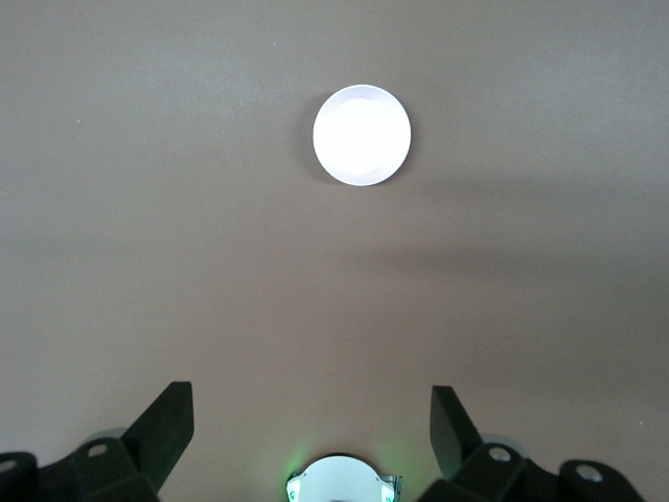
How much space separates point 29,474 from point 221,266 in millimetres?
512

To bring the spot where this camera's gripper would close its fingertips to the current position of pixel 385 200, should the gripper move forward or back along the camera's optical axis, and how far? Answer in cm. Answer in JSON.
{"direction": "forward", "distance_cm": 39.8}

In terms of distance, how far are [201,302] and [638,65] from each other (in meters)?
0.669

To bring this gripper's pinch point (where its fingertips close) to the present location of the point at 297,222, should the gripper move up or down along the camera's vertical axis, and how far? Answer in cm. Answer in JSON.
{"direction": "up", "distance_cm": 10.9}

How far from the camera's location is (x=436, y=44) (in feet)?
1.651

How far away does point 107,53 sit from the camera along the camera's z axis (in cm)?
51.9

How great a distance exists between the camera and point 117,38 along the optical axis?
51.4 centimetres

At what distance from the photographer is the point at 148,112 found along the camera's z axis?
0.539m

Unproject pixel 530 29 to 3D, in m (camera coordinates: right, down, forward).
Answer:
(0.237, -0.277, 0.493)

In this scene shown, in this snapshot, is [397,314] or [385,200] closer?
[385,200]

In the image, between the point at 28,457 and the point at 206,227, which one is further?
the point at 206,227

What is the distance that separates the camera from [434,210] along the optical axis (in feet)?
1.849

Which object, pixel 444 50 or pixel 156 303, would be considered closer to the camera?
pixel 444 50

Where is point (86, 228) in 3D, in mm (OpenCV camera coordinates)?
(-370, -40, 591)

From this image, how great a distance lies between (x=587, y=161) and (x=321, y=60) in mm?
375

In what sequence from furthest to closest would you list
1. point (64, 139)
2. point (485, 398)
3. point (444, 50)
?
point (485, 398) > point (64, 139) > point (444, 50)

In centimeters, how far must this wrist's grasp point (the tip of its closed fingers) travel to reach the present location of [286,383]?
51.6

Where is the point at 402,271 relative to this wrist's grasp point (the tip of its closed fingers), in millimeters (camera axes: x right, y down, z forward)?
(105, -39, 426)

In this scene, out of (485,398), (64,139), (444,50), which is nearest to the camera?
(444,50)

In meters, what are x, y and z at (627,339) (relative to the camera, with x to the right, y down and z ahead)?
(0.435, 0.126, 0.602)

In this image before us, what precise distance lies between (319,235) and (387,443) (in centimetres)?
37.5

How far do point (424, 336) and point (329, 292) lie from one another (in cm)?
16.1

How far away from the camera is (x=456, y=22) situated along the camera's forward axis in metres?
0.494

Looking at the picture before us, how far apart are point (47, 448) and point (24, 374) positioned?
0.149m

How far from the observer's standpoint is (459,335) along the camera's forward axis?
2.015ft

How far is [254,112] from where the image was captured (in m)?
0.535

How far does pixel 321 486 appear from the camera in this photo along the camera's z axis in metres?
0.664
